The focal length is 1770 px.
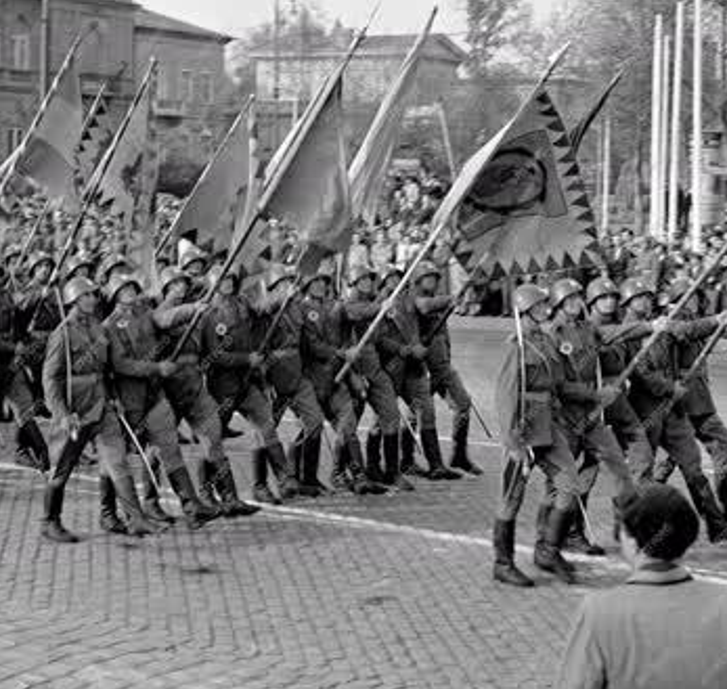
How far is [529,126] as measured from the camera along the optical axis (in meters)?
12.9

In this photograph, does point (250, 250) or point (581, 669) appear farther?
point (250, 250)

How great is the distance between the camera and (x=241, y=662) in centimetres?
902

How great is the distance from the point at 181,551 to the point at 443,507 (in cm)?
270

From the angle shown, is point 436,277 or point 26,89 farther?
point 26,89

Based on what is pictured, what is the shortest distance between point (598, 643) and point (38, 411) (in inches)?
552

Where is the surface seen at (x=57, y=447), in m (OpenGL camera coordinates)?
(-2.07, -0.69, -12.05)

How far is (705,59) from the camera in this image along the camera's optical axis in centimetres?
4559

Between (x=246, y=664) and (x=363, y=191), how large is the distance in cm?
680

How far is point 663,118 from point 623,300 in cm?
2312

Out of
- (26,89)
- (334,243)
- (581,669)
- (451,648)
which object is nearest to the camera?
(581,669)

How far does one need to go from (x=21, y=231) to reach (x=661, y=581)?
25844mm

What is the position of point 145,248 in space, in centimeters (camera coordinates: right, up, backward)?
(-207, 92, -1684)

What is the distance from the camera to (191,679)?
8698 millimetres

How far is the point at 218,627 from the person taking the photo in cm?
976

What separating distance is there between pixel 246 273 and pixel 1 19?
60487mm

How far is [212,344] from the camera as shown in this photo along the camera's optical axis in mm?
13253

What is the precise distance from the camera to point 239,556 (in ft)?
38.5

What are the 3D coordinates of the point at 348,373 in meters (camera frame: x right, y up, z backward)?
(-0.12, -0.24, -14.36)

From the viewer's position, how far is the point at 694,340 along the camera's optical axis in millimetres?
12703

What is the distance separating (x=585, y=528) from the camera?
40.1 feet

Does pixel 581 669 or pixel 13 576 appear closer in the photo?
pixel 581 669

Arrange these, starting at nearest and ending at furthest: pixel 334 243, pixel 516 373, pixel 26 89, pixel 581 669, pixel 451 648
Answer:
pixel 581 669 → pixel 451 648 → pixel 516 373 → pixel 334 243 → pixel 26 89
